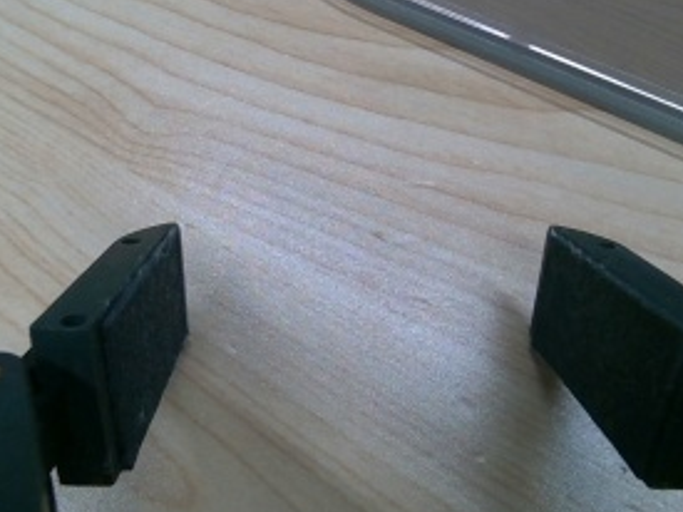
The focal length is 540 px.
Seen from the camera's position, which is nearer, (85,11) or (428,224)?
(428,224)

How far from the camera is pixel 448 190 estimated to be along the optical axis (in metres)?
0.12

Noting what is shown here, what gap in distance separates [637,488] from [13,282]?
122mm

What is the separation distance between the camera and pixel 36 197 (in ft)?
0.38

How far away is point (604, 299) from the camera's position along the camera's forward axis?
0.251ft

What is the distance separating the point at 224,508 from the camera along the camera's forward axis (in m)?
0.09

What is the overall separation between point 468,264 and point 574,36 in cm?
7.6

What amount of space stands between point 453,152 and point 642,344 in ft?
0.22

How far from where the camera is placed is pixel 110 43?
13.8cm

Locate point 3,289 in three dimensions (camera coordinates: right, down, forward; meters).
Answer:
(-0.068, 0.007, 0.106)

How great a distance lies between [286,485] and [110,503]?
3.0cm

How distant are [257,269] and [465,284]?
0.04 m

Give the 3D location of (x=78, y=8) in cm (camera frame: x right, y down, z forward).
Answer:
(-7.3, -6.8, 14.4)

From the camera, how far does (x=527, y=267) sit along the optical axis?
0.371 ft

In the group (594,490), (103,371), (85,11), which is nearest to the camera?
(103,371)

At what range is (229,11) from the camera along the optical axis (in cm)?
14.5

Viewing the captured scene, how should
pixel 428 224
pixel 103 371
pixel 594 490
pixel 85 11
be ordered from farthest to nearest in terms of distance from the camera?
pixel 85 11 > pixel 428 224 > pixel 594 490 > pixel 103 371

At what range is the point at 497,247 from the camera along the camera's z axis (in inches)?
4.52

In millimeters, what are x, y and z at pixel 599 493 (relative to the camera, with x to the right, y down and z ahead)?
(44, 40, 94)

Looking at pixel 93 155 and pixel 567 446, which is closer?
pixel 567 446

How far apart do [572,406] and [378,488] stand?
0.04 m

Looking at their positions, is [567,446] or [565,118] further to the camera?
[565,118]

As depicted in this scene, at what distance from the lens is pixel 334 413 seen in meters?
0.10
